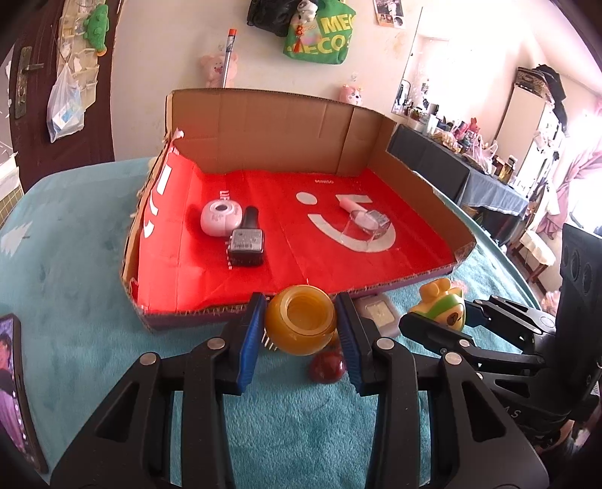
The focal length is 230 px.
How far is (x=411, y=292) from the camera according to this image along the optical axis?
244mm

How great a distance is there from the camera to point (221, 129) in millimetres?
301

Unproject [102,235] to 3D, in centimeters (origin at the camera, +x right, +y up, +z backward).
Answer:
(-23.3, 0.6, -20.2)

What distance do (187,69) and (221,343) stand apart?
4.440 ft

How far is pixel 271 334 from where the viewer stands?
107 mm

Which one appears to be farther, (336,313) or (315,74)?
(315,74)

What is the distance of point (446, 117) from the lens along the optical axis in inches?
53.71

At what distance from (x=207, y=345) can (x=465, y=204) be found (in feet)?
4.456

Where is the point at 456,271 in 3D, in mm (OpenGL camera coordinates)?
(236, -46, -289)

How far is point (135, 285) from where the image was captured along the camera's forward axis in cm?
11.4

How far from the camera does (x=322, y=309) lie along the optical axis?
0.111 meters

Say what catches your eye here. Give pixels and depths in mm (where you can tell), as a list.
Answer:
- teal cloth (75, 244)
- red-lined box (285, 120): 323 mm

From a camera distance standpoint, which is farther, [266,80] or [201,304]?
[266,80]

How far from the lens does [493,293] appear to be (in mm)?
270

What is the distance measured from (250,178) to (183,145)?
117mm

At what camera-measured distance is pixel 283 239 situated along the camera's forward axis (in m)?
0.258

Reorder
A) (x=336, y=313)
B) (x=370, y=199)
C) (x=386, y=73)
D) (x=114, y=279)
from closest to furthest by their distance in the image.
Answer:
(x=336, y=313) < (x=114, y=279) < (x=370, y=199) < (x=386, y=73)

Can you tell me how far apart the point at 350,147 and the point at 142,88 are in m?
1.260
